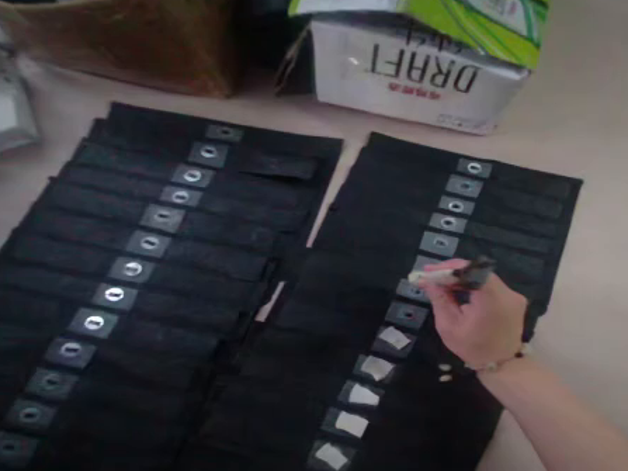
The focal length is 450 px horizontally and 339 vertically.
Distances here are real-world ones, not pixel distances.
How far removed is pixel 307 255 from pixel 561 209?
0.30 meters

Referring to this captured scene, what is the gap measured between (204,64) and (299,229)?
0.830 feet

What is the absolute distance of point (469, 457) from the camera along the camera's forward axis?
384 mm

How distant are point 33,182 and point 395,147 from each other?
400mm

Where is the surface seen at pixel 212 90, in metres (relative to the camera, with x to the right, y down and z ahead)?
(-0.108, -0.221, 0.579)

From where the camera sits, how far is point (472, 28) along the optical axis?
1.352 feet

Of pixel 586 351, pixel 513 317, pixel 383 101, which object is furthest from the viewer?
pixel 383 101

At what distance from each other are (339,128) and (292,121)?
55mm

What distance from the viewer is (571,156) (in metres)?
0.52

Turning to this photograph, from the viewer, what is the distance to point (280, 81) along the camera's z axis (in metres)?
0.56

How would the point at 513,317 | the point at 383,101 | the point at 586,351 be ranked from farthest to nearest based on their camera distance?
the point at 383,101 → the point at 586,351 → the point at 513,317

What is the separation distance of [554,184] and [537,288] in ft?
0.57

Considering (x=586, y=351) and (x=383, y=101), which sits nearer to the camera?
(x=586, y=351)

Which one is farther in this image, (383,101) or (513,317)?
(383,101)

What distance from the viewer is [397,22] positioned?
1.379 ft

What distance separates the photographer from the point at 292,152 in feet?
1.79

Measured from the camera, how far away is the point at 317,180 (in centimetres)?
52.8

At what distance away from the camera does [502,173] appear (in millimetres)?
516

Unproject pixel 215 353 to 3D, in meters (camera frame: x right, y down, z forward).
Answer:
(-0.092, 0.156, 0.451)

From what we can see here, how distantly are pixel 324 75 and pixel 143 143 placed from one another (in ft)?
0.74

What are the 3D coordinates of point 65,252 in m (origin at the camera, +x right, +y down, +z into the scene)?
(-0.245, 0.027, 0.513)

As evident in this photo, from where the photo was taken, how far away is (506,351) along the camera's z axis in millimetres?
336
